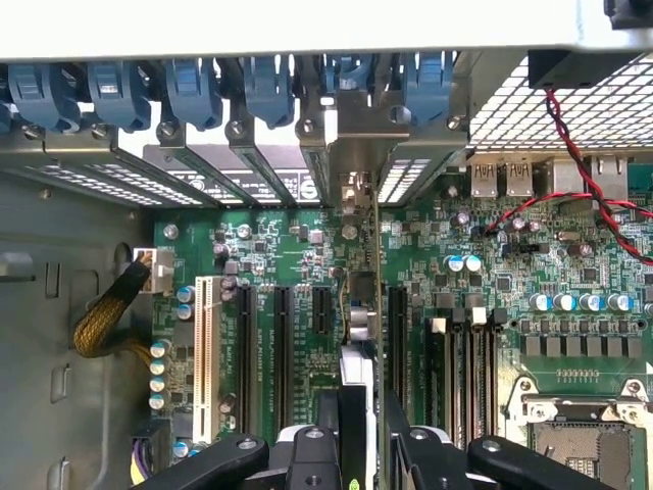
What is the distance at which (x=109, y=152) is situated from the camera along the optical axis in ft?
0.39

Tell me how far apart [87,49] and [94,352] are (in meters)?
0.13

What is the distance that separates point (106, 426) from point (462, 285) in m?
0.20

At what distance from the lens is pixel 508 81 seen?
119 millimetres

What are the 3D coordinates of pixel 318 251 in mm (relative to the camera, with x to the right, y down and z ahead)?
(-4, 1, 222)

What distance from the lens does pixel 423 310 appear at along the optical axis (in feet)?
0.71

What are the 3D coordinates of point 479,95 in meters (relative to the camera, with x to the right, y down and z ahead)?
(0.047, -0.048, 0.123)

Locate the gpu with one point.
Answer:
[374,307]

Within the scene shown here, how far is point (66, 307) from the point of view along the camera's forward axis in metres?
0.17

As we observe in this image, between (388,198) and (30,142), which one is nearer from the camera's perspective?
(30,142)

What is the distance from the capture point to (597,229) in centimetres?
21.5

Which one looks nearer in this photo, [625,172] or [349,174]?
[349,174]

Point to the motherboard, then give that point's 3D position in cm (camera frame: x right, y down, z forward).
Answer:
[287, 240], at (-2.1, -0.5, 22.3)

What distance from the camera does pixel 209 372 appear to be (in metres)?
0.21

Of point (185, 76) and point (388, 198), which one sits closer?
point (185, 76)

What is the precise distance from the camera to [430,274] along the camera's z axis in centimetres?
21.8

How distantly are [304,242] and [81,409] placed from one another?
13.1cm

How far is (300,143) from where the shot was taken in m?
0.11

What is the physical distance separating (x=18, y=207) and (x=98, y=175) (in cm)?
3.0
